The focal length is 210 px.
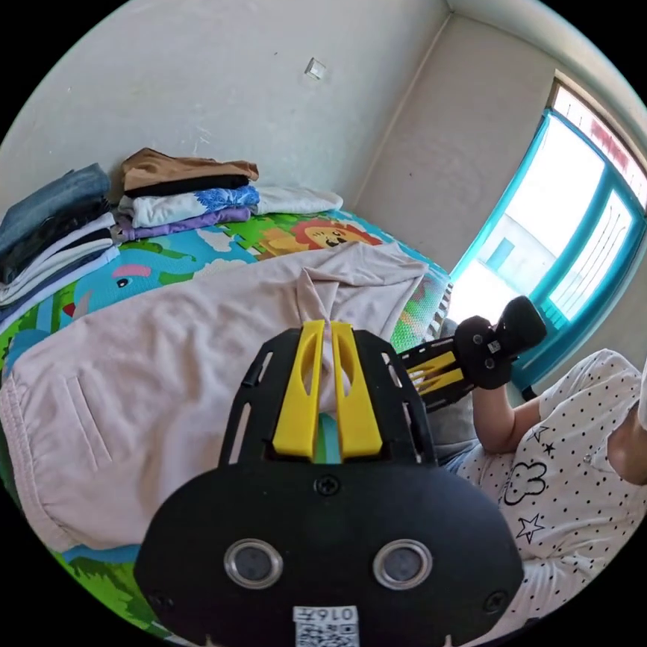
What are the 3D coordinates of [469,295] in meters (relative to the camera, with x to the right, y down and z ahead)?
(1.448, -0.270, 1.784)

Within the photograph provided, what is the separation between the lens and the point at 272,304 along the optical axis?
377mm

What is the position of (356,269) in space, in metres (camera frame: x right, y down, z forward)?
(0.089, -0.147, 0.560)

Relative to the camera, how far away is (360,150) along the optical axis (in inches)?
50.12

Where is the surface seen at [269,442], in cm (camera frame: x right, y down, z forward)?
(-1.9, 4.0, 6.4)

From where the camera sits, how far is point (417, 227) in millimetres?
1621

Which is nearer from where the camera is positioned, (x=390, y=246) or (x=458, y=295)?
(x=390, y=246)

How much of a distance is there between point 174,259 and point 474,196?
1957 millimetres

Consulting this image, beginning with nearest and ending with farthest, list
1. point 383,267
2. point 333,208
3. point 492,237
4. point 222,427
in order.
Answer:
point 222,427, point 383,267, point 333,208, point 492,237

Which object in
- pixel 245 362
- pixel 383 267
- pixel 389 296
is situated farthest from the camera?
pixel 383 267

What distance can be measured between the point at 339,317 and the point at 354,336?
1.000 ft

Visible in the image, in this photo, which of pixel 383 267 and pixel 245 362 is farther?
pixel 383 267

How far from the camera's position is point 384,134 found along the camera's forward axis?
128.7 centimetres

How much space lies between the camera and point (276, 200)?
2.325 feet

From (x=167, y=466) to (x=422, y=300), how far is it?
665mm

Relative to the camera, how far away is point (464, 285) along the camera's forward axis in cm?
175.7

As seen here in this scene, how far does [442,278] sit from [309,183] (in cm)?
103.2

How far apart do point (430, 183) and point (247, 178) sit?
1565 mm

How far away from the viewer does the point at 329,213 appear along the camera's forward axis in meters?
0.930

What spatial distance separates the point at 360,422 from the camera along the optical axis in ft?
0.224

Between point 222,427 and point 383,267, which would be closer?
point 222,427

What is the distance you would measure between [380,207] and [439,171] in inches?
25.06

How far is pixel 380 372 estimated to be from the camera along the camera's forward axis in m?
0.086
